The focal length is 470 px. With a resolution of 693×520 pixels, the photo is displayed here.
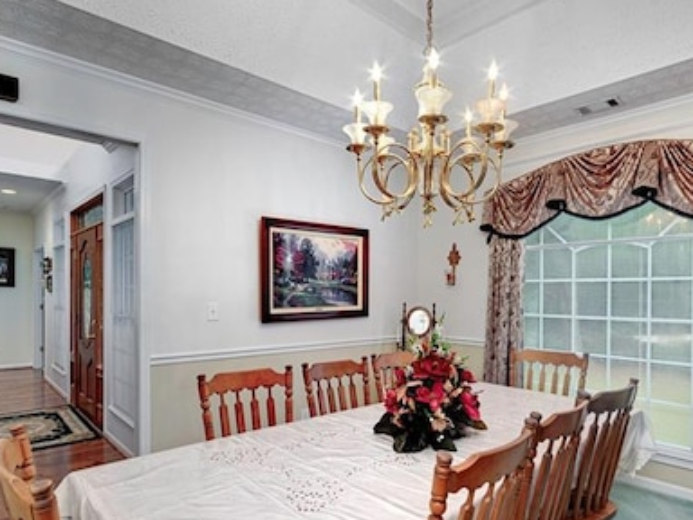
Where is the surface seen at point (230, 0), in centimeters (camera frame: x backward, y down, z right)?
(-282, -144, -65)

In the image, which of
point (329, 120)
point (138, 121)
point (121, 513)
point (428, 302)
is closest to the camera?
point (121, 513)

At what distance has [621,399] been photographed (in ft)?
5.74

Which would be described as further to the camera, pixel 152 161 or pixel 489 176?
pixel 489 176

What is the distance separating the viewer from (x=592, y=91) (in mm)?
3167

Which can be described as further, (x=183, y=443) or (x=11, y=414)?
(x=11, y=414)

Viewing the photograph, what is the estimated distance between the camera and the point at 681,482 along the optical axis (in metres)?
2.93

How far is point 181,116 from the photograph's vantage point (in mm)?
3298

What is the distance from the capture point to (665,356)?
3.15 meters

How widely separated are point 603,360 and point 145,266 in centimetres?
336

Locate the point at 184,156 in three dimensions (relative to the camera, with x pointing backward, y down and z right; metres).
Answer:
(-3.30, -0.68, -1.09)

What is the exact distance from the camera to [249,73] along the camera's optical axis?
3.03 metres

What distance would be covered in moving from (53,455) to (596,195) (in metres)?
4.68

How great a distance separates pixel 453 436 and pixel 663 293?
2.22 metres

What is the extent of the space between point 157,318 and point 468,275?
2.66 metres

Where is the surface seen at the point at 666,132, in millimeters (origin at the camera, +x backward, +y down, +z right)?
(-3204, -850, 2185)

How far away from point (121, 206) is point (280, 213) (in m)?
1.43

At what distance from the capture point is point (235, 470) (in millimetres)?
1621

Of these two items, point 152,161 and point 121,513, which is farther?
point 152,161

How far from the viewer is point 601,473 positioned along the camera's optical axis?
1.90m

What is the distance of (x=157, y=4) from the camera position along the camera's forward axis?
2631 millimetres

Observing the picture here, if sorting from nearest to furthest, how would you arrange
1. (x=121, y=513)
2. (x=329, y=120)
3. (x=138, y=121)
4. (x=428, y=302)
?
(x=121, y=513) < (x=138, y=121) < (x=329, y=120) < (x=428, y=302)

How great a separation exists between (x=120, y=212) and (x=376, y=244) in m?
2.25
